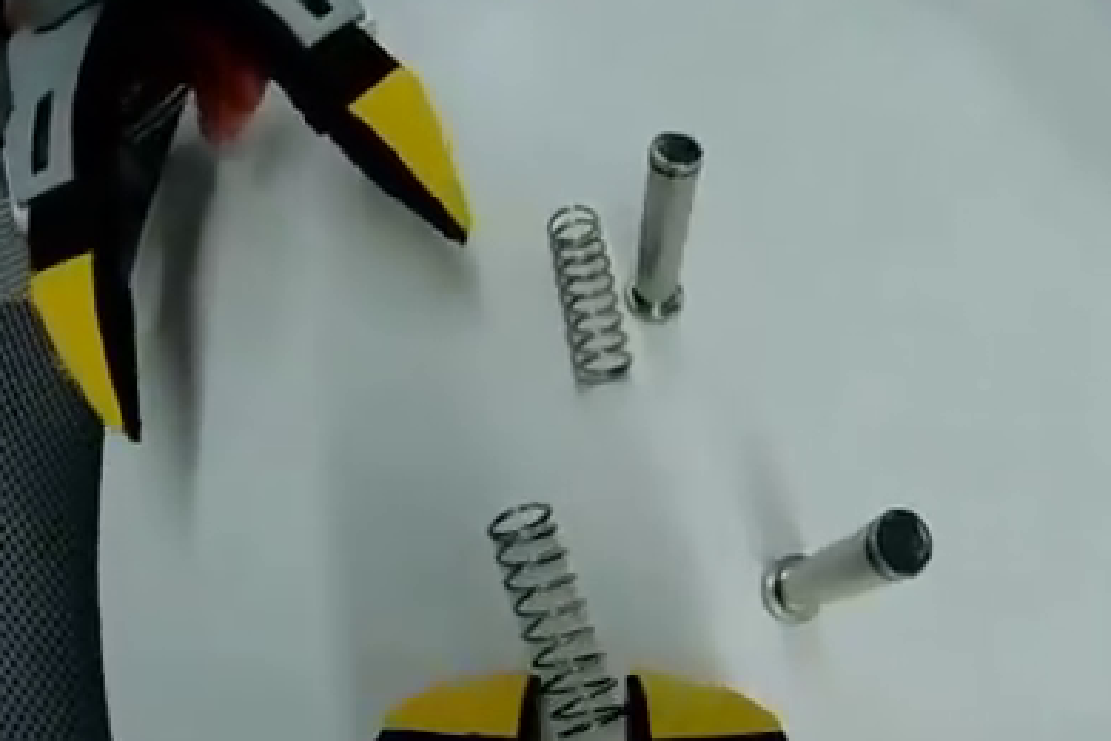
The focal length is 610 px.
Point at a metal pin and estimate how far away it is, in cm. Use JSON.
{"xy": [673, 161], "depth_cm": 11.7}
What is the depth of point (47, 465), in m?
0.156
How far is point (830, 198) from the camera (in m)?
0.189
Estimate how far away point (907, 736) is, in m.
0.118
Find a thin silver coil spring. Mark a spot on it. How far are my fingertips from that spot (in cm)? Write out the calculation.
Where the fingertips would meet: pixel (578, 693), depth ≈ 12.5 cm
Thin silver coil spring: pixel (579, 693), depth ≈ 12.9 cm
Forward = object depth − fingertip depth = 12.9 − 12.5 = 0.4 cm
Right of the fingertips ≈ 0.0 cm
Down from the fingertips ≈ 0.2 cm
Total distance = √(forward² + right² + down²) = √(0.4² + 0.0² + 0.2²) = 0.4 cm
